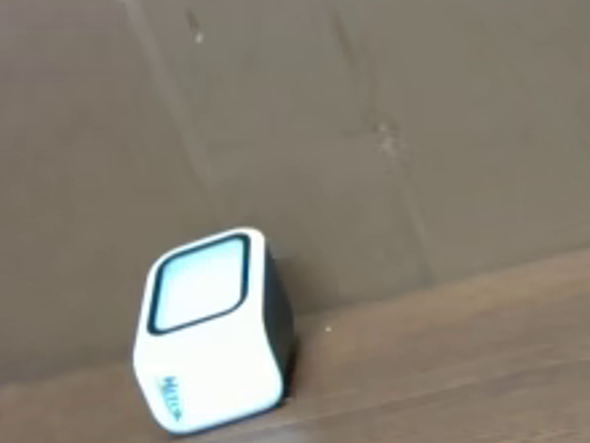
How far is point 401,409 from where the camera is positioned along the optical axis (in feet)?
1.637

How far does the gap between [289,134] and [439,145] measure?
10.9cm

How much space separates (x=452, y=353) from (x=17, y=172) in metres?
0.386

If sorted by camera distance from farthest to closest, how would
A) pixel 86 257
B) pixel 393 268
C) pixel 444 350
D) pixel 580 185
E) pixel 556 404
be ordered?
pixel 86 257 → pixel 393 268 → pixel 580 185 → pixel 444 350 → pixel 556 404

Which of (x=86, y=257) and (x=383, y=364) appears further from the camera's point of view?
(x=86, y=257)

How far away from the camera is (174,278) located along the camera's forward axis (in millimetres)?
620

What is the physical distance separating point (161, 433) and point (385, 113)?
267 millimetres

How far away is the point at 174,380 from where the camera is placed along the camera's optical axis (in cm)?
56.3

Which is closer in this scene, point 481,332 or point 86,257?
point 481,332

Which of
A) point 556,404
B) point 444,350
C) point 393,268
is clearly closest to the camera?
point 556,404

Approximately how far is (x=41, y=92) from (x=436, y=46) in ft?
0.983

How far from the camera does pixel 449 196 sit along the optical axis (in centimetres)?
62.2

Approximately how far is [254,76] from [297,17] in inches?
2.11

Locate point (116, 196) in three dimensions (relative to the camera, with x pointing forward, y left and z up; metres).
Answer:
(0.714, 0.134, 0.018)

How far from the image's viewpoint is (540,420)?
43.2 centimetres

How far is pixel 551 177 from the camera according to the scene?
1.940ft

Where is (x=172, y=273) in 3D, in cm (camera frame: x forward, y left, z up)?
(62.7, 8.2, -3.7)

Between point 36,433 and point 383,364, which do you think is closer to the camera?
point 383,364

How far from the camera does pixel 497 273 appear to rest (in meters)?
0.624

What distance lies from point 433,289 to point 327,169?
119 mm

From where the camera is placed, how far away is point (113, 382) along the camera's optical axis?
0.716 meters

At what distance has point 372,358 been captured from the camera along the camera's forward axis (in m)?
0.575

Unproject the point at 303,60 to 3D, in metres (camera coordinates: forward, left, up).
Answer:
(0.619, -0.009, 0.110)
